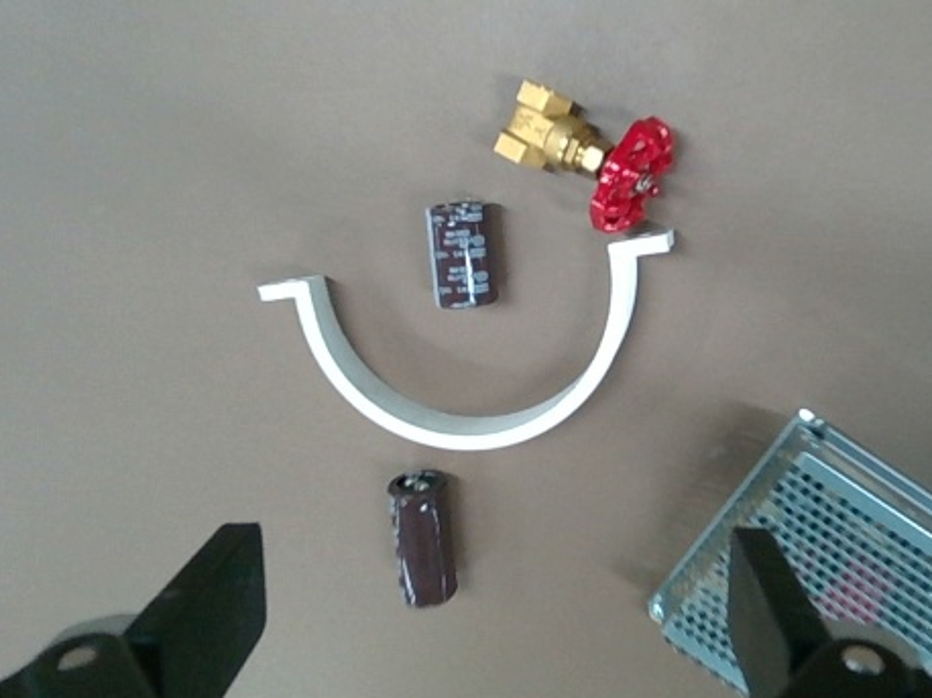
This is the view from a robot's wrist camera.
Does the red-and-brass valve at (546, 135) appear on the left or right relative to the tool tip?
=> Right
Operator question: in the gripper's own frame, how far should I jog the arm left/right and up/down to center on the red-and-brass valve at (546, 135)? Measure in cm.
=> Right 1 centimetre; up 10 centimetres
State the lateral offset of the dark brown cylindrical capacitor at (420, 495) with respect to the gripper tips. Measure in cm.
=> Left 5 centimetres
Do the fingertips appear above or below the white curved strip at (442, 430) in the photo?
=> Below
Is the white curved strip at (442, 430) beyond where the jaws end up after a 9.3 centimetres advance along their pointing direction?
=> Yes
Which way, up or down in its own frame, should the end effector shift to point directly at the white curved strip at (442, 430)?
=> Down
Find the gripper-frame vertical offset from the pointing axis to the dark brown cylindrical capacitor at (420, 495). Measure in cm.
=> Down 7 centimetres
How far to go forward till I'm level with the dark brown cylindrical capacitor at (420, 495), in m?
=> 0.22 metres
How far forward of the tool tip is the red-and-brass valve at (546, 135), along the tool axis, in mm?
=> 184 millimetres
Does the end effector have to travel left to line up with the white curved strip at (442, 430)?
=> Yes
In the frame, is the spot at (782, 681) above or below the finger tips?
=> Below
